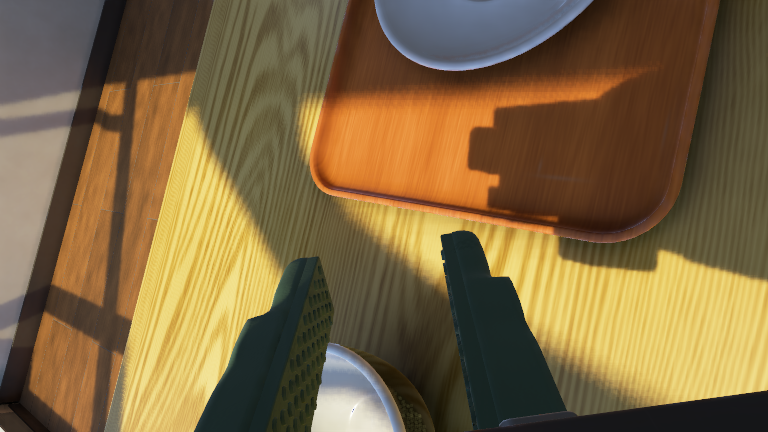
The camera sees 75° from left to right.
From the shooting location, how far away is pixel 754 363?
19.2cm

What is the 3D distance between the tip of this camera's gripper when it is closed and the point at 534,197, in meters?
0.13

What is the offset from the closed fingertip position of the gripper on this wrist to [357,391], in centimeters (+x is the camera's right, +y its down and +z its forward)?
(-1.6, 8.2, 13.4)

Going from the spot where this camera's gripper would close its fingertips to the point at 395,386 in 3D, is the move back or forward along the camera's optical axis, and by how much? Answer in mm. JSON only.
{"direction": "forward", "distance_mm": 73}

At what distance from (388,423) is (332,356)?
5.1 cm

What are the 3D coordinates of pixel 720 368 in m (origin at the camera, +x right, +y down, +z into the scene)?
(0.132, 0.060, 0.198)

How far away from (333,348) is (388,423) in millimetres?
69

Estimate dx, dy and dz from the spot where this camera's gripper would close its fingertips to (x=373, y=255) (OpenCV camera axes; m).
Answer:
(-0.007, 0.007, 0.159)

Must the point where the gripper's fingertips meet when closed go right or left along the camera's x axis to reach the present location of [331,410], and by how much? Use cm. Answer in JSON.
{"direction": "left", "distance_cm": 3.1}

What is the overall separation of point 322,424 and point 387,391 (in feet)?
0.30

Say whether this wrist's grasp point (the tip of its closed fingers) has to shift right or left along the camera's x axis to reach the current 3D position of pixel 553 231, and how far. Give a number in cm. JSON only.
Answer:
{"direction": "right", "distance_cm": 7.8}

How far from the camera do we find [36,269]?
2320 millimetres

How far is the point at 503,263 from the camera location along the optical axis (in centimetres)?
25.9

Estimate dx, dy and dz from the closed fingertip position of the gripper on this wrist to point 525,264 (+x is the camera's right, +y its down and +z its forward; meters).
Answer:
(0.070, 0.007, 0.101)

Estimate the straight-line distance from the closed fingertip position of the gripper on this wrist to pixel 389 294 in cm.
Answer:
14.9

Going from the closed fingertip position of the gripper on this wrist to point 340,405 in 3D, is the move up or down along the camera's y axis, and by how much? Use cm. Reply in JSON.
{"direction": "down", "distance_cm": 9.1}

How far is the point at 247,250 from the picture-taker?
384 mm

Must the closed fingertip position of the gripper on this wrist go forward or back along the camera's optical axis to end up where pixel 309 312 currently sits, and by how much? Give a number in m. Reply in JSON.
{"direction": "back", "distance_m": 0.024}

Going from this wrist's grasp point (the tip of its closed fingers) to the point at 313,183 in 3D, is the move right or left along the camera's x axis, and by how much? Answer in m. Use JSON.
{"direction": "left", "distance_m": 0.050}

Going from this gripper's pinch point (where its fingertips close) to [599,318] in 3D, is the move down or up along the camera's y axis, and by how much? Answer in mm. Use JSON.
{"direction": "down", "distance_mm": 29}
